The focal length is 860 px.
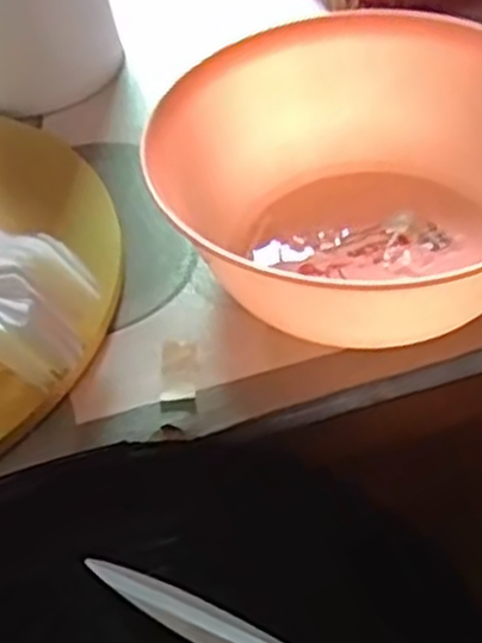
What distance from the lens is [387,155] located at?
1.941 feet

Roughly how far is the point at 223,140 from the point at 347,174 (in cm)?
8.8

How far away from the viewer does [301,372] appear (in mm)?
501

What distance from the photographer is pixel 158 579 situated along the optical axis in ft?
1.348

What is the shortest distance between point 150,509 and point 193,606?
5.4cm

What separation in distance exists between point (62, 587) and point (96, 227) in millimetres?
266

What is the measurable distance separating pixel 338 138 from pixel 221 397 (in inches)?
8.10

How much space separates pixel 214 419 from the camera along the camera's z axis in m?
0.477

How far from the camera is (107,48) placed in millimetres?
741

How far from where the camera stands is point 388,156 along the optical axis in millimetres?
592

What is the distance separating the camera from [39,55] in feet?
2.346

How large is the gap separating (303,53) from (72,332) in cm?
23.4

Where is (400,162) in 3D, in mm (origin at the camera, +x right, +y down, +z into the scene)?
(106, -101, 590)

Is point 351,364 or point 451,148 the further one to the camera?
point 451,148

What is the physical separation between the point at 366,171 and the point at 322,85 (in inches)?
2.33

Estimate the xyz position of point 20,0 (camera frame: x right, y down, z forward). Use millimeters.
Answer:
(-154, -221, 690)

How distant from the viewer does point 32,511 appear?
0.422 meters

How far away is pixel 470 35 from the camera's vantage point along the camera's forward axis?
21.42 inches

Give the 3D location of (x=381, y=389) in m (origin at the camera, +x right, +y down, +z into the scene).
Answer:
(0.080, 0.039, 0.488)
